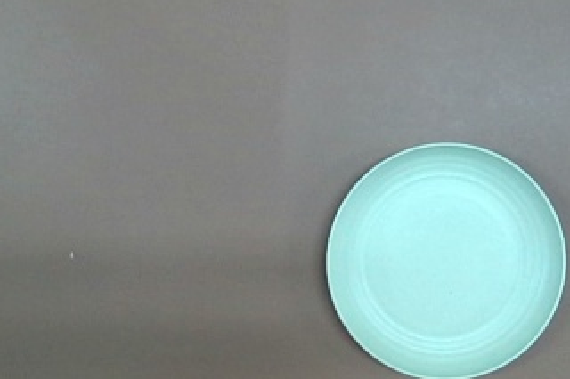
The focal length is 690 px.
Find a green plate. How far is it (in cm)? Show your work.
Location: (446, 262)
Opposite edges: (325, 261), (567, 261)
Size in the image = 567 - 325 = 242 px
Real size ≈ 22.9 cm
Depth = focal length × real size / size in the image = 690 × 22.9 / 242 = 65.3 cm
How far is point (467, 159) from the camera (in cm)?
65.9
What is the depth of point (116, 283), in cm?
68.0
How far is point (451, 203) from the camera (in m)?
0.664
